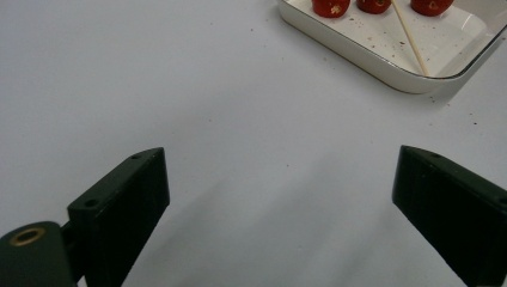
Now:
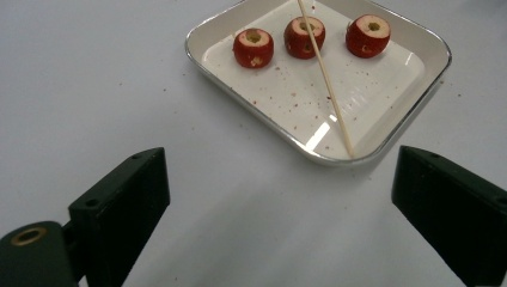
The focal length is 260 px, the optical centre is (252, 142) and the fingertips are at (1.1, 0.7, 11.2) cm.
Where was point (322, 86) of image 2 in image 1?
[395, 33]
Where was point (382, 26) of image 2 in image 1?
out of view
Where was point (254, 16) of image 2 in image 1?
out of view
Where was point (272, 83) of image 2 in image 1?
[348, 29]
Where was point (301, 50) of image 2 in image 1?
[375, 4]
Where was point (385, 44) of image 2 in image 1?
[451, 1]
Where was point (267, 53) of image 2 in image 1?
[346, 1]
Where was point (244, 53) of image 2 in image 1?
[325, 1]
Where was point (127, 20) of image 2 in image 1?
out of view
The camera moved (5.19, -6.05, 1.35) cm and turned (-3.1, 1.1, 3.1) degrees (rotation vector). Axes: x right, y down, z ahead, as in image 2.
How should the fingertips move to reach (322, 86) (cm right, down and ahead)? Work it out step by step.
Same point in image 1: (395, 33)
Lens distortion: small
Without the rotation = (395, 33) rotated by (3.1, -1.1, -3.1) degrees = (386, 10)
Parallax in y = 10 - 86 = -76 px
Pixels from centre = 10 - 142 = -132 px
Depth = (focal length * move down - pixels from centre * move ahead) / parallax = (260 * (-6.05) - (-132) * 1.35) / (-76) = (-1573 - (-178.2)) / (-76) = -1394.8 / (-76) = 18.4 cm
Right of the camera = (x - centre x) * depth / focal length = (322 - 252) * 18.4 / 260 = 5.0 cm
Down from the camera = (y - centre y) * depth / focal length = (86 - 142) * 18.4 / 260 = -4.0 cm
Offset = (right, down, depth) - fingertips = (5.0, -4.0, 18.4) - (1.1, 0.7, 11.2) = (3.9, -4.7, 7.2) cm
If I closed now, would that point be between the fingertips? no
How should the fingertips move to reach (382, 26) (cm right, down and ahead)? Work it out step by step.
Same point in image 1: out of view, so can't triangulate
Depth ≈ 19.0 cm
Right of the camera ≈ 9.6 cm
Down from the camera ≈ -8.6 cm
Offset = (right, down, depth) - fingertips = (9.6, -8.6, 19.0) - (1.1, 0.7, 11.2) = (8.5, -9.3, 7.8) cm
If I closed now, would that point be between the fingertips? no
